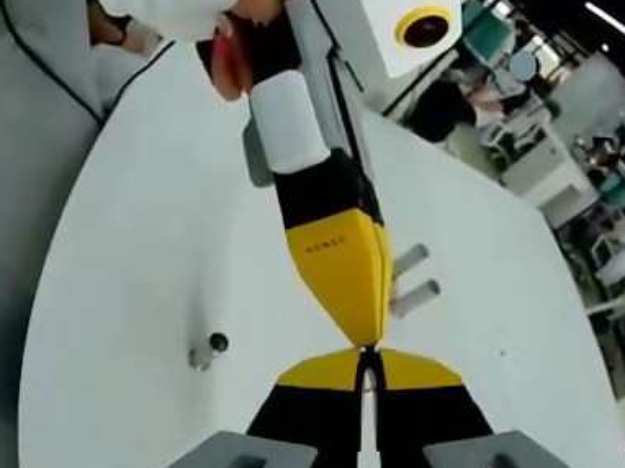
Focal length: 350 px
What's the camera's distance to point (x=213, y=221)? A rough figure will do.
approximately 13 inches
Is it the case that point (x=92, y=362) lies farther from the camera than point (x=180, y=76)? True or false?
false
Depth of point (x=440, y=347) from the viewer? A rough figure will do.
approximately 16 inches
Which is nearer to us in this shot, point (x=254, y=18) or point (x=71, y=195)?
point (x=254, y=18)
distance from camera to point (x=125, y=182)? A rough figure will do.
approximately 12 inches
